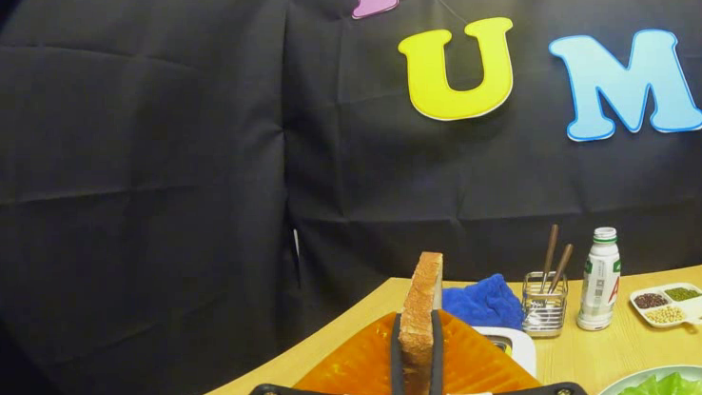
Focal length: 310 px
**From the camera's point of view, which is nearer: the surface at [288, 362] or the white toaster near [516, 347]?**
white toaster near [516, 347]

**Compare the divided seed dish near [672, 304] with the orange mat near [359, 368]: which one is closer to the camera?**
orange mat

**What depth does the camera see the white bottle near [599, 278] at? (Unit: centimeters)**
34.0

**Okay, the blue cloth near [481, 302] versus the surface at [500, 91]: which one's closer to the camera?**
blue cloth near [481, 302]

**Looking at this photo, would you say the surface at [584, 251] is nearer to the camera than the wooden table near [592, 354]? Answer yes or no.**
No.

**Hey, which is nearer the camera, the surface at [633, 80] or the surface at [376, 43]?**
surface at [633, 80]

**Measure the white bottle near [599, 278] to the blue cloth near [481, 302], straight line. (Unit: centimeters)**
20.5

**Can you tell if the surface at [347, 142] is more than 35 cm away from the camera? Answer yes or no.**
Yes.

